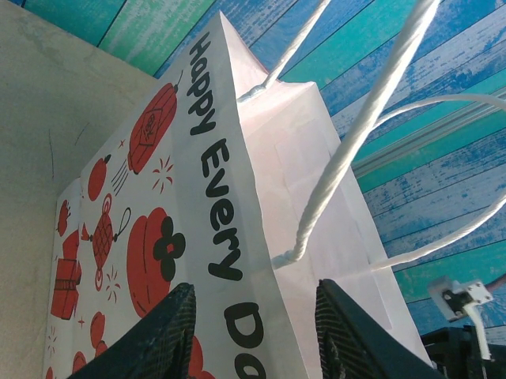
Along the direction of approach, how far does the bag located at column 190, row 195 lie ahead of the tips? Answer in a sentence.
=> The axial distance from the jaws to the bag located at column 190, row 195 is 60 mm.
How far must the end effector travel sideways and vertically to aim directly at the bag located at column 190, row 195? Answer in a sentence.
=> The end effector points straight at the bag located at column 190, row 195 after shifting 31 mm to the left and 4 mm up.
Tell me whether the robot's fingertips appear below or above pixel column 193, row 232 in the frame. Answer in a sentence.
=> In the frame, the robot's fingertips are below pixel column 193, row 232.
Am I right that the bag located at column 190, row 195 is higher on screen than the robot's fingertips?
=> Yes.
